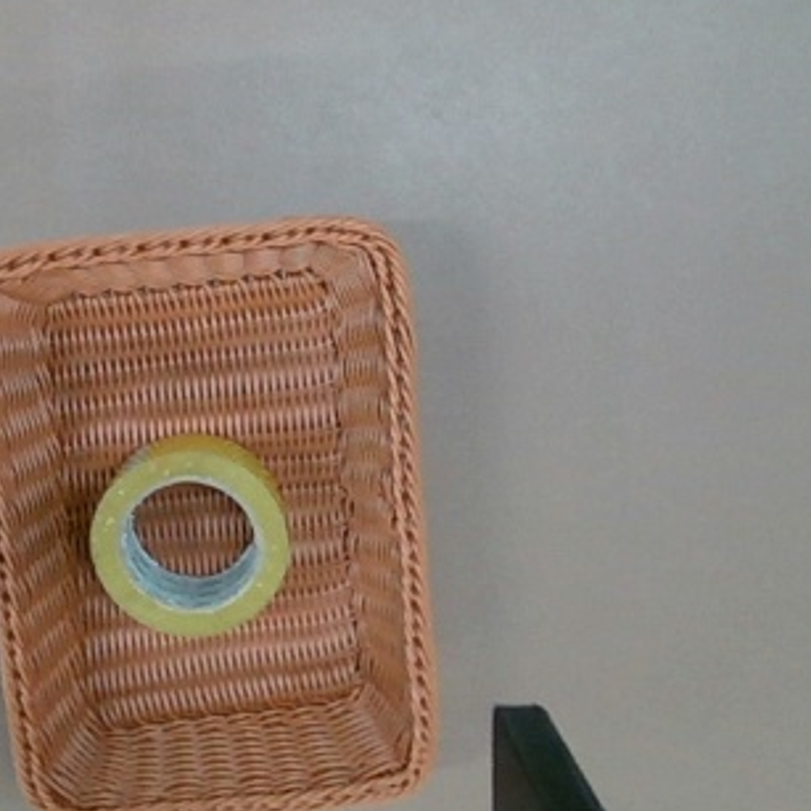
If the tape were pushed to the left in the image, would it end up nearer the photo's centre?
no
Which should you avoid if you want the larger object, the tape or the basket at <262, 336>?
the tape
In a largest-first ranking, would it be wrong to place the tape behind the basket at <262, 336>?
no
